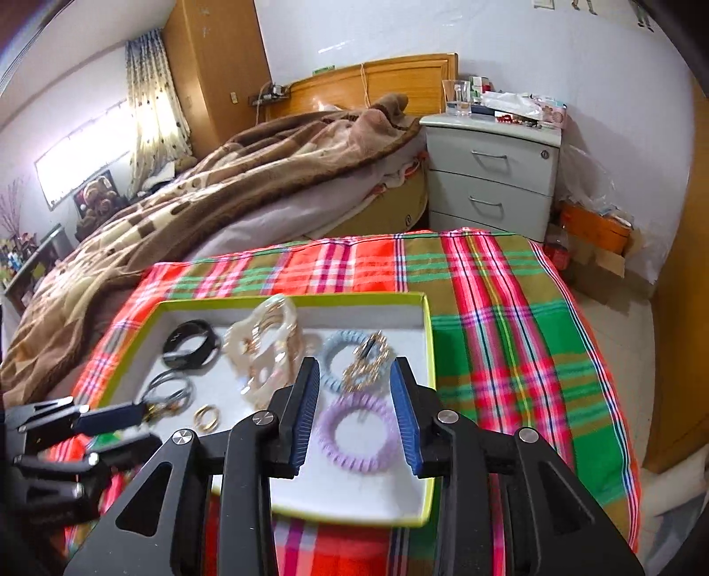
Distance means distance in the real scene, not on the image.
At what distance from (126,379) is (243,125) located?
200.0 centimetres

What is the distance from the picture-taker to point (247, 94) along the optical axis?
1.476 m

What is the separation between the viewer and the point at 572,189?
2.104ft

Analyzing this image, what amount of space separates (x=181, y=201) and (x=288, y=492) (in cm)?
91.4

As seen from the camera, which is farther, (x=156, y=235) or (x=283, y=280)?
(x=156, y=235)

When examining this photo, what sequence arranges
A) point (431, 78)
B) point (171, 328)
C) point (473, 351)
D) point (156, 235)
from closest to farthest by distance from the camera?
point (473, 351) → point (171, 328) → point (156, 235) → point (431, 78)

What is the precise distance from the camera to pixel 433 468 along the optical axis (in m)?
0.064

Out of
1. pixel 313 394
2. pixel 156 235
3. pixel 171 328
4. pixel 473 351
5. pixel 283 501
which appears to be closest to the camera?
pixel 313 394

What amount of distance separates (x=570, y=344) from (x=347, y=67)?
152.3 cm

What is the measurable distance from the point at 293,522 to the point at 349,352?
130mm

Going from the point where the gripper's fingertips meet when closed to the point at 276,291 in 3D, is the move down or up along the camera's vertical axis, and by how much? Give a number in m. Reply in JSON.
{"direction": "up", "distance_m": 0.043}

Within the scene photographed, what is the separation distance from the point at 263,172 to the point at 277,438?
2.061 ft

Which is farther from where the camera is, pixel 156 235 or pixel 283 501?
pixel 156 235

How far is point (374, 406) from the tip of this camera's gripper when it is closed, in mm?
51

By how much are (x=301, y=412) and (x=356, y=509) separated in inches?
3.58

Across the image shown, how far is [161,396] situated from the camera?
0.591ft

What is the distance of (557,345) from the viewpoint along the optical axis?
0.167 metres

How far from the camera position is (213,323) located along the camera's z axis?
247mm

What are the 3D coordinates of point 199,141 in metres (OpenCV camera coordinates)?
(-1.287, -1.313, 1.756)

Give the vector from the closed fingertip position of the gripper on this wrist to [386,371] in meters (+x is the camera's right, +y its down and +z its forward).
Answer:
(0.022, 0.015, 0.054)

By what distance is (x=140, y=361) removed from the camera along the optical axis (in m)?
0.216

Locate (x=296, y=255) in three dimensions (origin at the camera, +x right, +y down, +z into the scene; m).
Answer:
(-0.066, -0.050, 0.318)

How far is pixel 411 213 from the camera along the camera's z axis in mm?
812

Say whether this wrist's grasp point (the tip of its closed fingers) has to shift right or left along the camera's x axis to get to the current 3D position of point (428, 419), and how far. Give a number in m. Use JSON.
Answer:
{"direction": "right", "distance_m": 0.023}

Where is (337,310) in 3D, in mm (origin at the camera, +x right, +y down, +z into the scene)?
(-12, 10, 214)

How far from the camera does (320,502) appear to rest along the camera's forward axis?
0.413 ft

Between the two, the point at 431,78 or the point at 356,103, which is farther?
the point at 356,103
